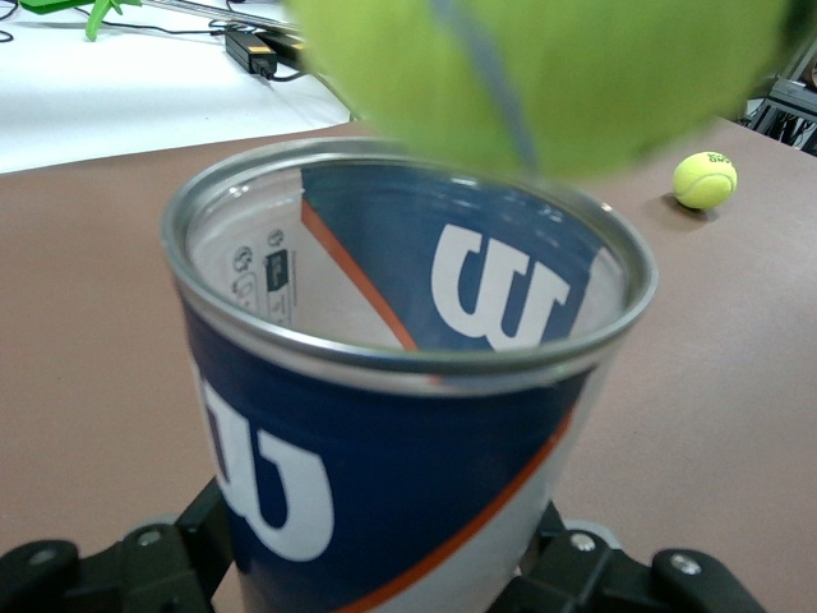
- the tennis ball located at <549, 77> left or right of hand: right
